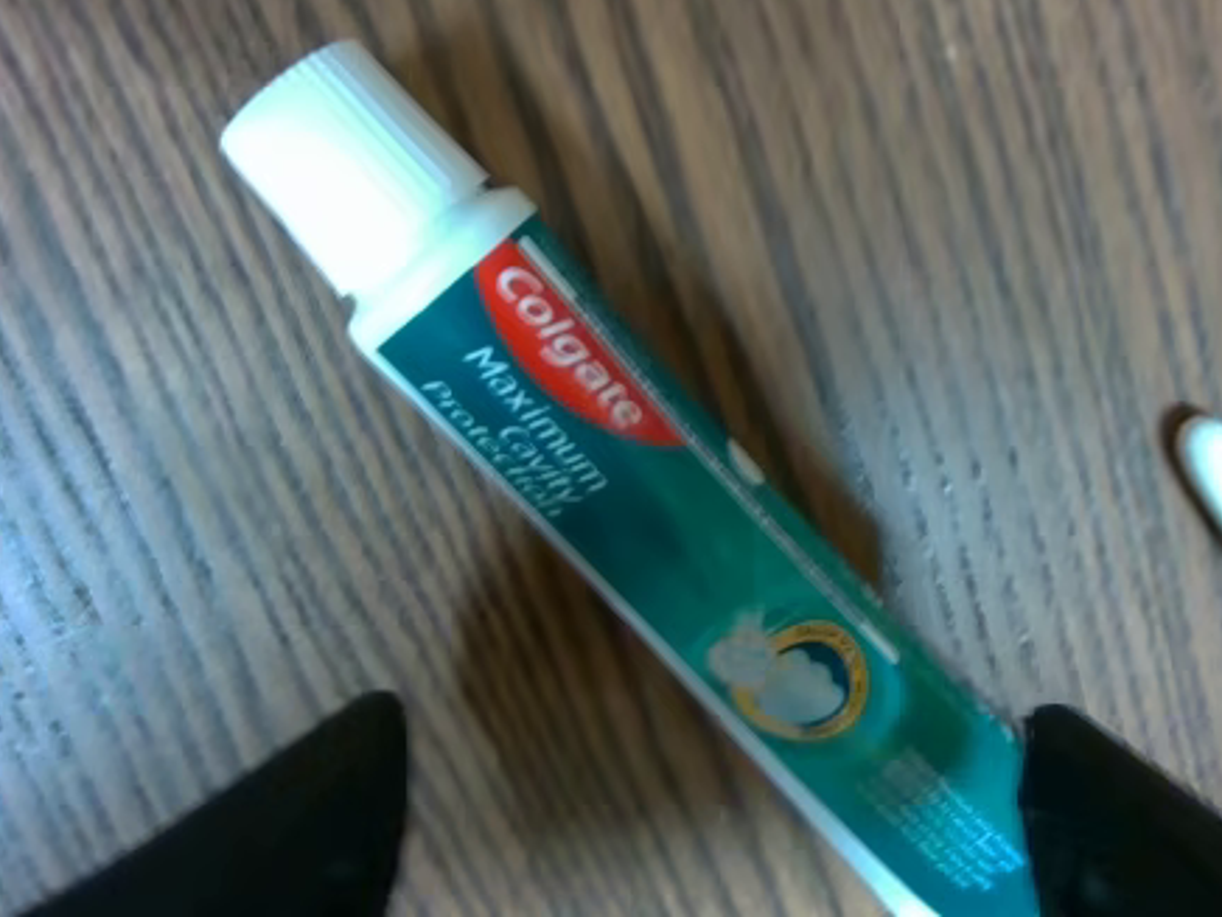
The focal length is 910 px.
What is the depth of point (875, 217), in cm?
11.8
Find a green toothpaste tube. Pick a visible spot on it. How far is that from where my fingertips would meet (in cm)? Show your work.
Where the fingertips would meet: at (716, 736), depth ≈ 9.5 cm
Green toothpaste tube: at (486, 329), depth ≈ 8.8 cm
Ahead = object depth - fingertip depth = 8.8 - 9.5 = -0.7 cm
Right of the fingertips ≈ -2.2 cm
Down from the fingertips ≈ -4.2 cm
Total distance = sqrt(ahead^2 + right^2 + down^2) = sqrt((-0.7)^2 + (-2.2)^2 + (-4.2)^2) = 4.8 cm
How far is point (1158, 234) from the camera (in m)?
0.13
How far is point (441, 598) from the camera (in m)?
0.11
